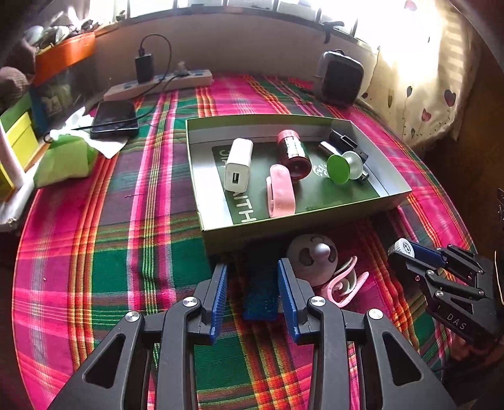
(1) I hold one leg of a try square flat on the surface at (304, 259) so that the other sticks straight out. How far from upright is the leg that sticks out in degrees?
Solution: approx. 23 deg
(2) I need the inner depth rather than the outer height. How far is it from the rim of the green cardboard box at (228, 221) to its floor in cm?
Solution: approx. 3 centimetres
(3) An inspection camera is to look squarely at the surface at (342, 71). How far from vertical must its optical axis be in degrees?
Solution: approx. 83 deg
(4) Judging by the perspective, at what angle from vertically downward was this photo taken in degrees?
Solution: approx. 39 deg
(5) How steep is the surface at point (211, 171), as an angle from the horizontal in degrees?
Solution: approx. 1 deg
